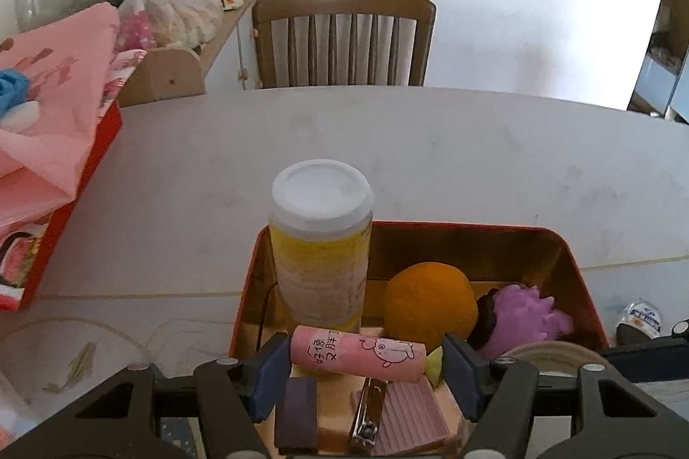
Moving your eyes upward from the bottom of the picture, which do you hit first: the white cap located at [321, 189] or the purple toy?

The purple toy.

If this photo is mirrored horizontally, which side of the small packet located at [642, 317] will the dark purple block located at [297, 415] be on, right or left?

Right.

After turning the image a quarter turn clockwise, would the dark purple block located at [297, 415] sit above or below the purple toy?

Above.

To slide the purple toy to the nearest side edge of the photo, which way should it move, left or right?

Right.

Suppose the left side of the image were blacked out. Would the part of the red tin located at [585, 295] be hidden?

No.

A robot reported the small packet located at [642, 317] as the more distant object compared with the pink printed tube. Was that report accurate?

Yes.

